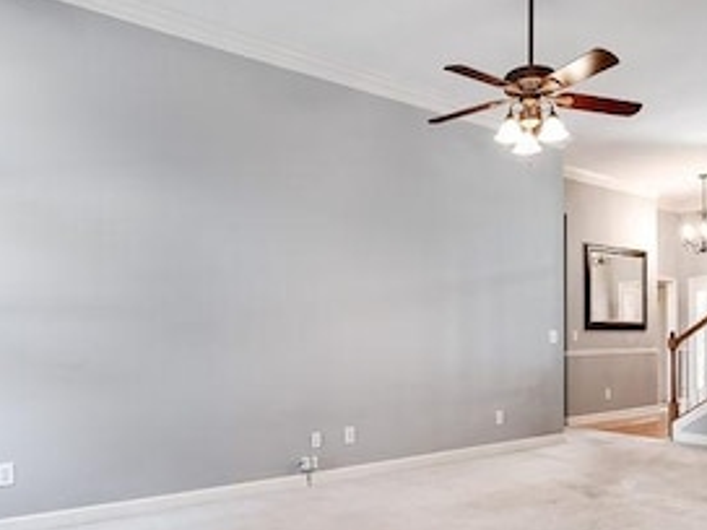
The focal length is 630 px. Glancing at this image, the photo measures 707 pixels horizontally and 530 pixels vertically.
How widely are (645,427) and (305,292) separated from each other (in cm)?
454

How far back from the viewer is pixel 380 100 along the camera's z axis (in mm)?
4904

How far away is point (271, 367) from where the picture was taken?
13.5ft

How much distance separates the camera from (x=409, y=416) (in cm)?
473

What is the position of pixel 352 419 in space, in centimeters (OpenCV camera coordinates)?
(0, 115, 443)

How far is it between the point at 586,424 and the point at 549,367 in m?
1.37

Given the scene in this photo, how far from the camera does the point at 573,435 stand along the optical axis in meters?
5.98

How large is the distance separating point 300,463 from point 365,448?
56 cm

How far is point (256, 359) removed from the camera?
4.06 metres

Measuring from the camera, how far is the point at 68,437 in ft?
11.2

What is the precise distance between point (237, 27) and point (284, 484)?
9.59 feet

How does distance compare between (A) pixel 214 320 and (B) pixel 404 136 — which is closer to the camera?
(A) pixel 214 320

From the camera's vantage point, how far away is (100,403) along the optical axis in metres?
3.52

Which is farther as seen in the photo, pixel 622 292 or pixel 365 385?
pixel 622 292

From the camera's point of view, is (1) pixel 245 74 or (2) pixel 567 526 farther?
(1) pixel 245 74

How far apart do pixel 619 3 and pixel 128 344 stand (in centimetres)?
349

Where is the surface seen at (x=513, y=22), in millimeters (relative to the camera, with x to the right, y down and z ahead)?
(1011, -1477, 4051)

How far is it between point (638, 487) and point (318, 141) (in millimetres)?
3242

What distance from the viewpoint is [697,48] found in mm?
4329

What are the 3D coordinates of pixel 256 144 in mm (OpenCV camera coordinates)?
(-618, -747, 4233)

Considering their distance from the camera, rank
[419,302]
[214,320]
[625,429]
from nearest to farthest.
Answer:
[214,320] → [419,302] → [625,429]

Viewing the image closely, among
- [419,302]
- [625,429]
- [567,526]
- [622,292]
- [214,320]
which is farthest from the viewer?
[622,292]

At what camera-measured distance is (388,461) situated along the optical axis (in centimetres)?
457
